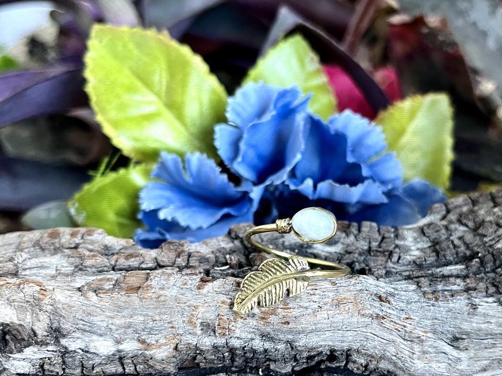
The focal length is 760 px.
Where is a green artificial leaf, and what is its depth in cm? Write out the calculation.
Pixel: (151, 92)
Endpoints: (89, 40), (215, 149)
Size in the image = sqrt((215 - 89)^2 + (149 - 40)^2) = 167 px
Real size: about 3.7 cm
Depth = focal length * real size / size in the image = 760 * 3.7 / 167 = 16.8 cm
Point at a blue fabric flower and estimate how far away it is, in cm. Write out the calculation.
Pixel: (280, 173)
Endpoints: (140, 193), (436, 188)
Size in the image = sqrt((436 - 140)^2 + (193 - 188)^2) = 296 px
Real size: about 6.4 cm
Depth = focal length * real size / size in the image = 760 * 6.4 / 296 = 16.4 cm
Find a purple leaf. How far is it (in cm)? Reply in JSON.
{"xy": [455, 5], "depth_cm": 18.5}
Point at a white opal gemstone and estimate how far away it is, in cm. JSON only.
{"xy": [313, 224], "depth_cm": 14.8}
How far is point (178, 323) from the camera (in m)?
0.141
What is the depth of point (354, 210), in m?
0.169
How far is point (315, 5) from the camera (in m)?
0.216
